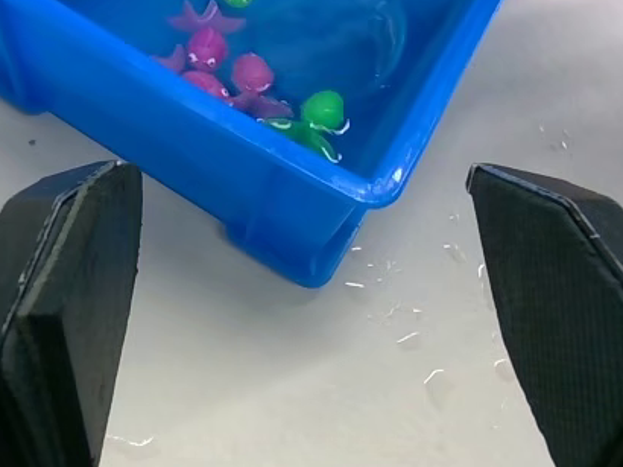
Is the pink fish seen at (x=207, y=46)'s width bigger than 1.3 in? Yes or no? No.
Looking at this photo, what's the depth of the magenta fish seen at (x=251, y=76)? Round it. The magenta fish seen at (x=251, y=76) sits about 27 cm away.
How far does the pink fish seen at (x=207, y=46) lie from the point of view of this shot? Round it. I'd estimate 27 cm.
